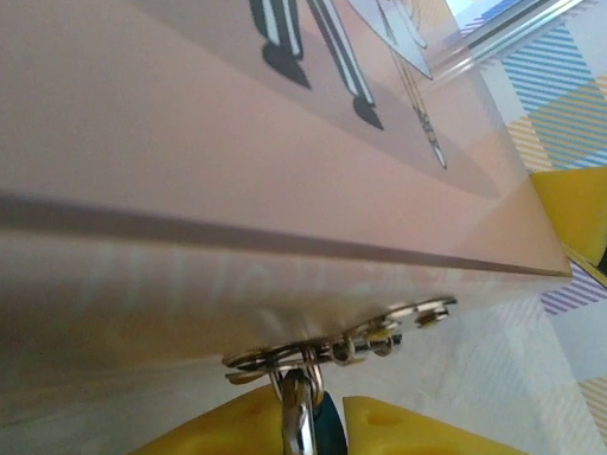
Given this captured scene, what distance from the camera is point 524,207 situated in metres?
0.135

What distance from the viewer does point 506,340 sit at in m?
0.368

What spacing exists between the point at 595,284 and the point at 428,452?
0.620 metres

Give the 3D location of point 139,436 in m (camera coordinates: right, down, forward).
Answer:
(-0.037, 0.047, 0.104)

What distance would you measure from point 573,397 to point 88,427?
20.42 inches

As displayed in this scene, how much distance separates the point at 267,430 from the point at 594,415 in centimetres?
65.6

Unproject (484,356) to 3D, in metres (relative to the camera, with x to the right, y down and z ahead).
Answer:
(0.122, 0.087, 0.308)

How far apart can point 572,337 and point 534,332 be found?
183mm

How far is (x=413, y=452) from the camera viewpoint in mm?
68

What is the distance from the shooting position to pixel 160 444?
67mm

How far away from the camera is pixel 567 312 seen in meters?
0.593

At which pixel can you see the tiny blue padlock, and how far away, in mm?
(301,444), 63 mm

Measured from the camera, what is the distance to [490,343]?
33.1 centimetres

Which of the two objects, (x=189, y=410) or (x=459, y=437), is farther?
(x=189, y=410)

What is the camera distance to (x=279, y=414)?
0.253 feet

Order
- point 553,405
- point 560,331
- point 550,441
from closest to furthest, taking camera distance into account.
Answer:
point 550,441
point 553,405
point 560,331

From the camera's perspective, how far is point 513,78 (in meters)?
0.647

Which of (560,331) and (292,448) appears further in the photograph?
(560,331)
